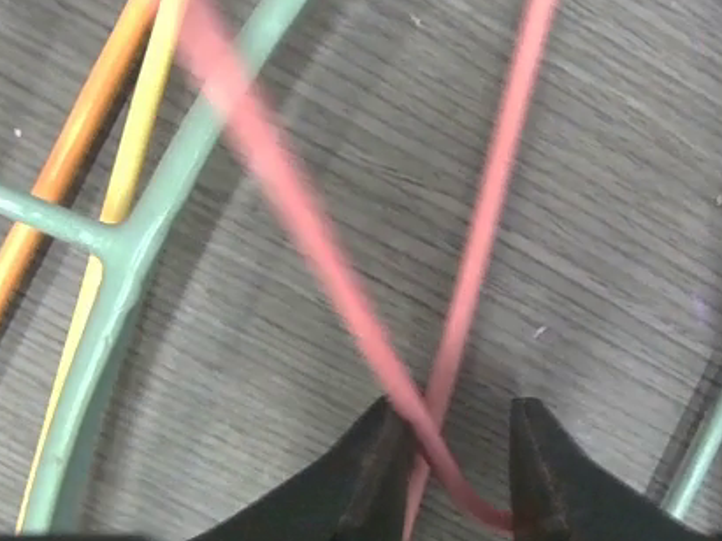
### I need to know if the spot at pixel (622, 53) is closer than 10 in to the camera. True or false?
True

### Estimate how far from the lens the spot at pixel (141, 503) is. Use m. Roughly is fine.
0.15 m

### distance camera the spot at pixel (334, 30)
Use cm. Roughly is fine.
15 cm

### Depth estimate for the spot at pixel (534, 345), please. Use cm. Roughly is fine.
15 cm

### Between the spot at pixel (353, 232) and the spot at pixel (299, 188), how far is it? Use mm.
13 mm

